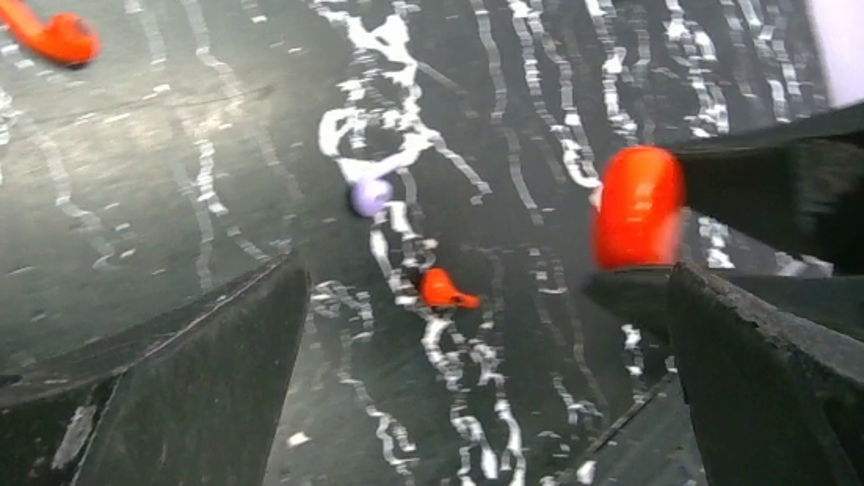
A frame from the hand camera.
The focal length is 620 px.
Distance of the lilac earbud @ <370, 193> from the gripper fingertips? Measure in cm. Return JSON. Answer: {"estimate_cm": 11.9}
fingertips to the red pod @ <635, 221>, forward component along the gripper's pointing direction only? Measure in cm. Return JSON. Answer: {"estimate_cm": 3.3}
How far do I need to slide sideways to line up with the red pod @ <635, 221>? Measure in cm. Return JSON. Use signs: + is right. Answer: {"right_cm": 4.6}
